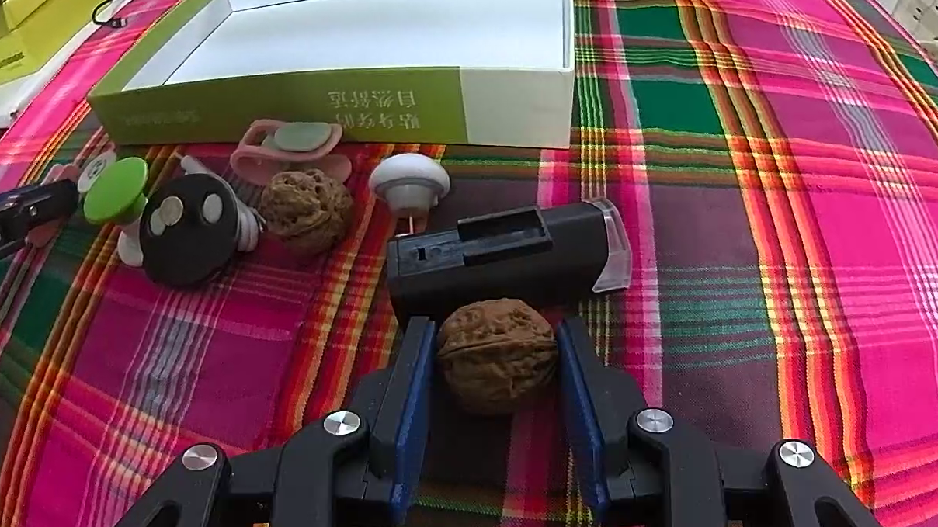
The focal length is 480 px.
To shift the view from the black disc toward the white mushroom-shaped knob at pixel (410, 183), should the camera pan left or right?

Right

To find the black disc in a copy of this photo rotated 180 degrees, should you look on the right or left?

Right

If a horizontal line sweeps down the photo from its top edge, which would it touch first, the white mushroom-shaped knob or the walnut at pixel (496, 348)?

The white mushroom-shaped knob

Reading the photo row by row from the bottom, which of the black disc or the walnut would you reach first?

The walnut

